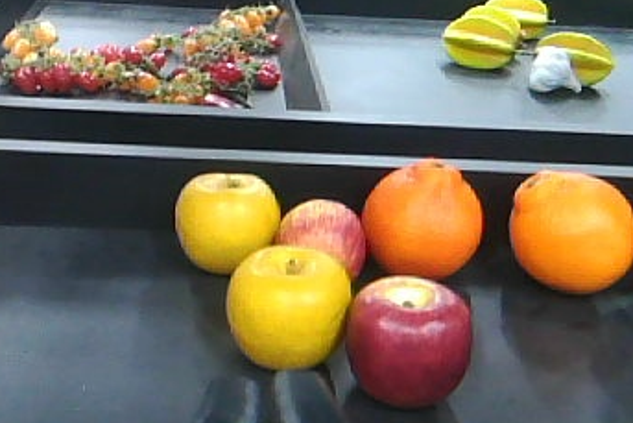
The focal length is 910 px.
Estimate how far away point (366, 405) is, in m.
0.572
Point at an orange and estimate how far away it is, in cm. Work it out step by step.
Pixel: (423, 211)
Opposite edges: (362, 218), (482, 218)
Span in pixels = 482 − 362 = 120 px
Real span ≈ 9.2 cm
Depth = focal length × real span / span in pixels = 910 × 9.2 / 120 = 69.8 cm
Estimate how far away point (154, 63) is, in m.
1.166
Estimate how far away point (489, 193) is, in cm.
77.2
